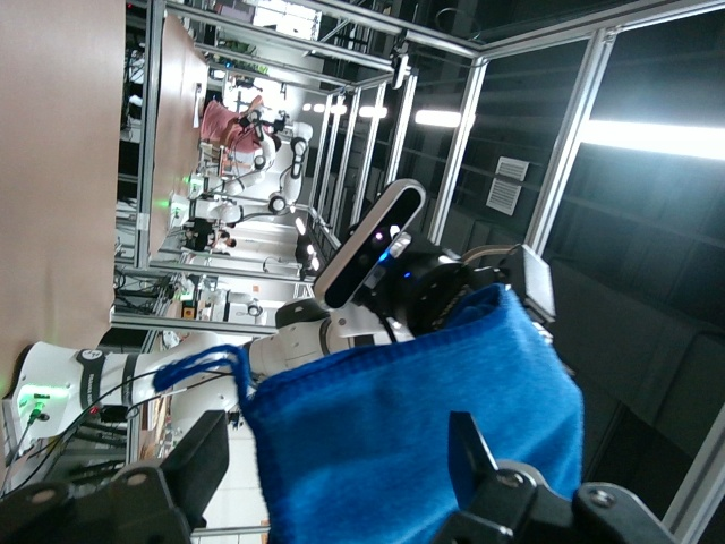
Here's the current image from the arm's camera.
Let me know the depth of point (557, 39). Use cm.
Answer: 112.5 centimetres
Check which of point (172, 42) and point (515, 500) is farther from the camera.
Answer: point (172, 42)
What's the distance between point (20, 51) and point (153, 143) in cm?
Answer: 128.0 centimetres
